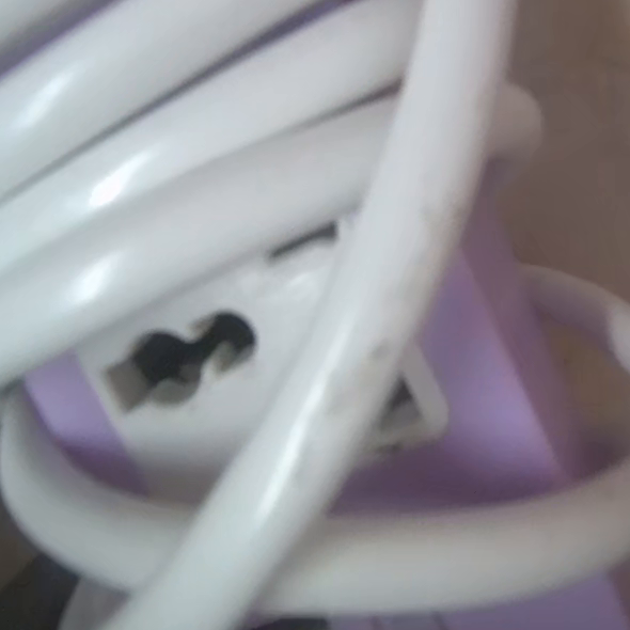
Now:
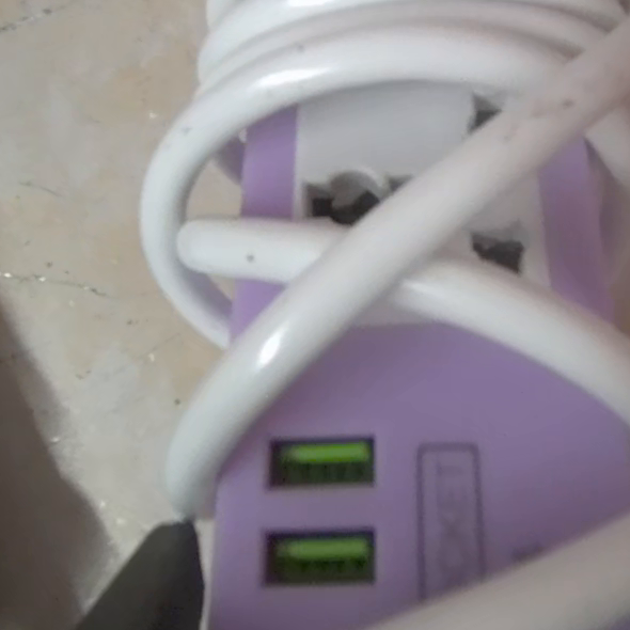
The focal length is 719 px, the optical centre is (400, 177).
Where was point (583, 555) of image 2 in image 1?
moved
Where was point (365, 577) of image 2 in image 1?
moved
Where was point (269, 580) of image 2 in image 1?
on the gripper
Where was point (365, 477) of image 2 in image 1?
moved
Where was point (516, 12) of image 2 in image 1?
moved
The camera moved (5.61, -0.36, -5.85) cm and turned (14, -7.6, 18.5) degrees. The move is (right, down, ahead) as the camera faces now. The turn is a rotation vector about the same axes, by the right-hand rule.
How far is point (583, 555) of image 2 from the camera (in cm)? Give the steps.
In image 1: it moved, so can't triangulate
Depth by eye ≈ 6.7 cm
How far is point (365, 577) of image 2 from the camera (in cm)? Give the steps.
In image 1: it moved, so can't triangulate
Depth by eye ≈ 7.4 cm
